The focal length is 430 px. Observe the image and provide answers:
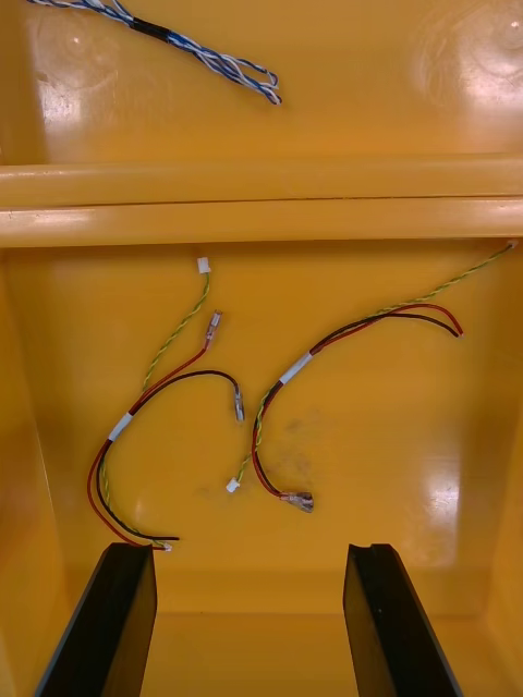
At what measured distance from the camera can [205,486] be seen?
0.276 m

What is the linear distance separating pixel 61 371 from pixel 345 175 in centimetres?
19.3

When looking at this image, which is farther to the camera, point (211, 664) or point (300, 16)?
point (211, 664)

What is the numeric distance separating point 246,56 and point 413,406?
207mm

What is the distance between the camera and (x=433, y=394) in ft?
0.835

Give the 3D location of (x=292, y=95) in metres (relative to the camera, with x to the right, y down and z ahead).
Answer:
(0.020, -0.123, 0.207)

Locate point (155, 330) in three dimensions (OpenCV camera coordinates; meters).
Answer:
(-0.055, -0.010, 0.246)

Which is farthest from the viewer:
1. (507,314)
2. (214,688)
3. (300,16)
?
(214,688)

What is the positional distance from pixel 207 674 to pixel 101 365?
0.700ft

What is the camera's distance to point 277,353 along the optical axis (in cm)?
24.8

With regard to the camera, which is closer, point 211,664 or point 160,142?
point 160,142

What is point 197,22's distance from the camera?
0.198 m

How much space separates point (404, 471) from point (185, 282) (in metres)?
0.178

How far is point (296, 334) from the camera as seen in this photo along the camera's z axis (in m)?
0.245

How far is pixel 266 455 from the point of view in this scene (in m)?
0.269

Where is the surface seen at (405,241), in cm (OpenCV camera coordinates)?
(8.2, -5.7, 22.8)

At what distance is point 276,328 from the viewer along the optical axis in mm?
244

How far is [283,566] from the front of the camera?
0.970ft

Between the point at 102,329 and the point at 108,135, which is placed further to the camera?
the point at 102,329

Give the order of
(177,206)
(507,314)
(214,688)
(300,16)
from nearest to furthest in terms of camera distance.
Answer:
(177,206), (300,16), (507,314), (214,688)

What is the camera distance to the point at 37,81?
0.208 metres

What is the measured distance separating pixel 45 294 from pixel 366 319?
18.1cm

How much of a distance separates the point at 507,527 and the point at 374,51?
0.951 ft
